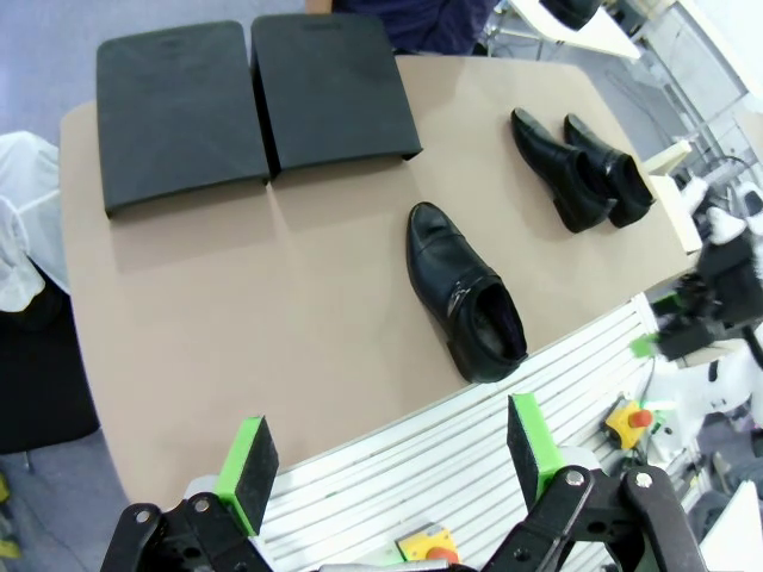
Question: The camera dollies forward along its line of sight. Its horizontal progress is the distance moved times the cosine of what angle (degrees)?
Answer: 64°.

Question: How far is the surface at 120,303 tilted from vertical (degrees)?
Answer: 90°.

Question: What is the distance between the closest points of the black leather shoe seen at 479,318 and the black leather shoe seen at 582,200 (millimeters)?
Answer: 250 millimetres.

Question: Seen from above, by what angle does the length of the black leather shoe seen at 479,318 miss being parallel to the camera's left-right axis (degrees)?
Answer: 66°.

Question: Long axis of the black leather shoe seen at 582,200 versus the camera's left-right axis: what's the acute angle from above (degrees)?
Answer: 60°.

